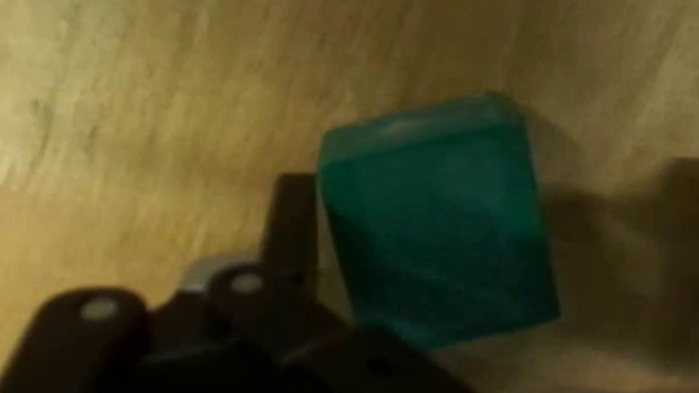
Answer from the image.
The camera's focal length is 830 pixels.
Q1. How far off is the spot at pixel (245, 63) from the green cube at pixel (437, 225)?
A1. Approx. 55 mm

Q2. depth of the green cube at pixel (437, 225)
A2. Approx. 148 mm

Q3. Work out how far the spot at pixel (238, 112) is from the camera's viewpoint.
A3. Approx. 174 mm

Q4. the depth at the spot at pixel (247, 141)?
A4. Approx. 175 mm

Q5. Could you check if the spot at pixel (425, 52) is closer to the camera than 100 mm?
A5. No

